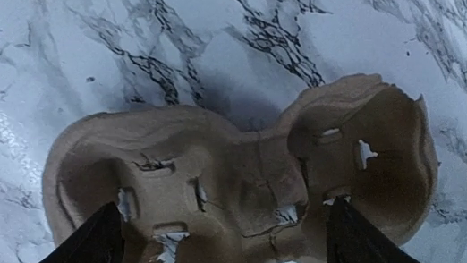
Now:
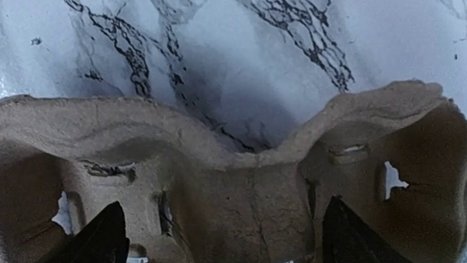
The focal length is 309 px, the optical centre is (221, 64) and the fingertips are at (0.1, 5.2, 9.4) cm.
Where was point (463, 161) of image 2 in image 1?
[414, 128]
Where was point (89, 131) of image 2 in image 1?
[152, 130]
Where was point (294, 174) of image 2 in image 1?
[286, 147]
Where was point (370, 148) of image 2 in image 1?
[344, 130]
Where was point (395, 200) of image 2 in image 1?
[371, 167]
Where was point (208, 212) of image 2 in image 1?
[232, 173]
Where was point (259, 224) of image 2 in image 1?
[266, 179]
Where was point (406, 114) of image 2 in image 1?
[356, 97]
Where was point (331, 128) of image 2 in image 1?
[304, 112]
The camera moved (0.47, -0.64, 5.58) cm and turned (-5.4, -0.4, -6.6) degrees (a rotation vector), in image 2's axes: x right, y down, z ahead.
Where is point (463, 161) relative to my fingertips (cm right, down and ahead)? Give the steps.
Match in image 1: (414, 128)
Lens distortion: too large to triangulate
Depth by eye ≈ 9.6 cm
Right of the camera ≈ 10.1 cm
Down from the camera ≈ 4.0 cm
Offset = (right, down, depth) − fingertips = (10.1, 4.0, 9.6) − (0.1, 5.2, 9.4) = (10.0, -1.2, 0.2) cm
Is that point where the fingertips would close? no
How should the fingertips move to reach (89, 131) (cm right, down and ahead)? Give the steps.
Match in image 1: (152, 130)
Lens distortion: too large to triangulate
Depth by eye ≈ 8.0 cm
Right of the camera ≈ -3.7 cm
Down from the camera ≈ 1.9 cm
Offset = (right, down, depth) − fingertips = (-3.7, 1.9, 8.0) − (0.1, 5.2, 9.4) = (-3.8, -3.3, -1.4) cm
Is that point where the fingertips would close? no
